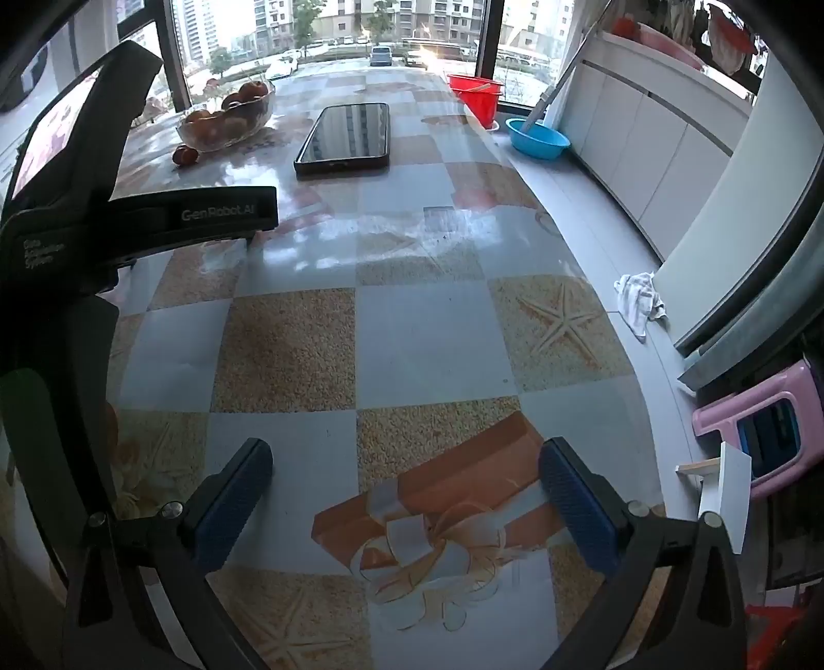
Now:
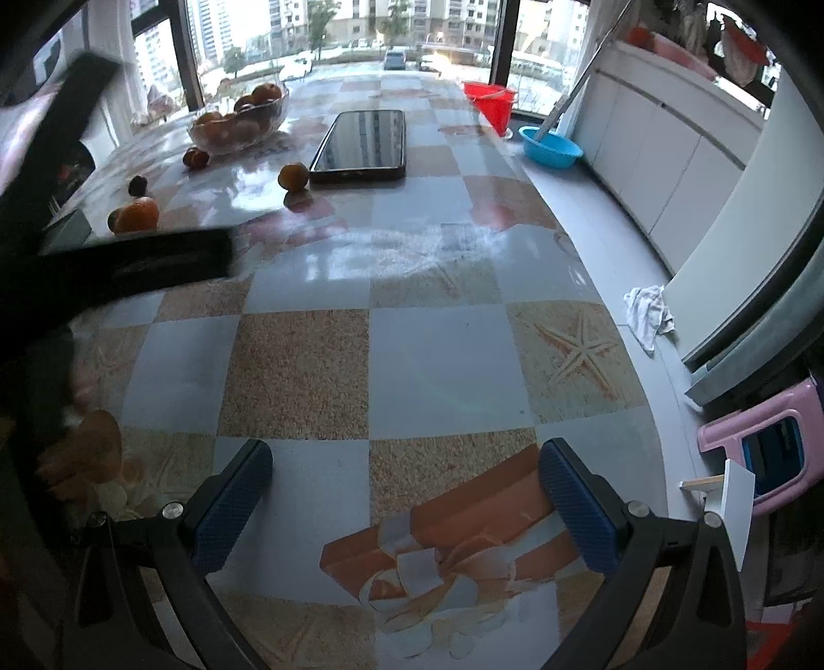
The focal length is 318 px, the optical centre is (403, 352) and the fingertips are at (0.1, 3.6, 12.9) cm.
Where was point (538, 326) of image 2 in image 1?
[520, 300]
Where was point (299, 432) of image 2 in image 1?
[289, 405]
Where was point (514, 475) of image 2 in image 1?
[499, 442]
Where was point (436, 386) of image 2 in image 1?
[421, 358]
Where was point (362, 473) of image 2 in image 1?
[350, 442]
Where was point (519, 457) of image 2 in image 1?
[503, 425]
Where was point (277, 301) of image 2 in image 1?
[266, 284]
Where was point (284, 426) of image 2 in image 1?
[274, 400]
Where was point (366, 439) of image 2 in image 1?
[353, 409]
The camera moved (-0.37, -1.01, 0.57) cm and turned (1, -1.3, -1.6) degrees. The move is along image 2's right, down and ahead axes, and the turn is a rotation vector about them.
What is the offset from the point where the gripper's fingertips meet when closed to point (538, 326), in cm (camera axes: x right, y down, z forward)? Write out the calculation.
In image 1: (520, 300)
Lens distortion: too large to triangulate
Depth ≈ 15.8 cm
Right of the camera ≈ 7.2 cm
Down from the camera ≈ -1.4 cm
Offset = (right, down, depth) - fingertips = (7.2, -1.4, 15.8) - (0.1, 3.6, 12.9) = (7.1, -5.0, 2.9) cm
If I closed now, would that point be between the fingertips? no
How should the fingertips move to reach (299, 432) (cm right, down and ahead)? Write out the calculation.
In image 1: (289, 405)
Lens distortion: too large to triangulate
Depth ≈ 12.8 cm
Right of the camera ≈ -4.4 cm
Down from the camera ≈ 3.5 cm
Offset = (right, down, depth) - fingertips = (-4.4, 3.5, 12.8) - (0.1, 3.6, 12.9) = (-4.5, -0.1, -0.1) cm
If I closed now, would that point be between the fingertips? maybe
